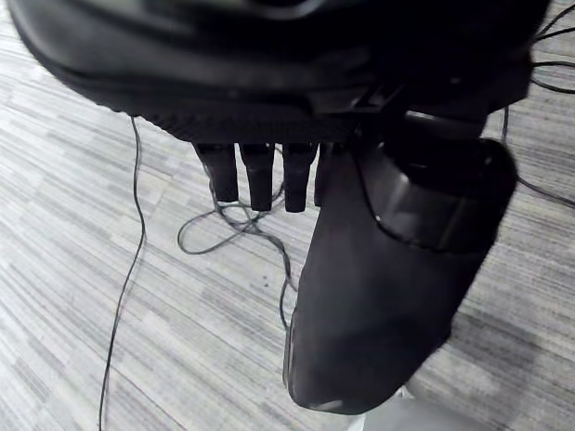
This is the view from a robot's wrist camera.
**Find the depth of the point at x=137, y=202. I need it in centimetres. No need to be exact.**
85 centimetres

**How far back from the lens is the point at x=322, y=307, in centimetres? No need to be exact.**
8 centimetres

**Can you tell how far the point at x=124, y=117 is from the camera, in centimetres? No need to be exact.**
99 centimetres

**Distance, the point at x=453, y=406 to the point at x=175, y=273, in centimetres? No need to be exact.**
67 centimetres

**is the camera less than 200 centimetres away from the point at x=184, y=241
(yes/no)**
yes

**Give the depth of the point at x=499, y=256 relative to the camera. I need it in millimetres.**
545 millimetres

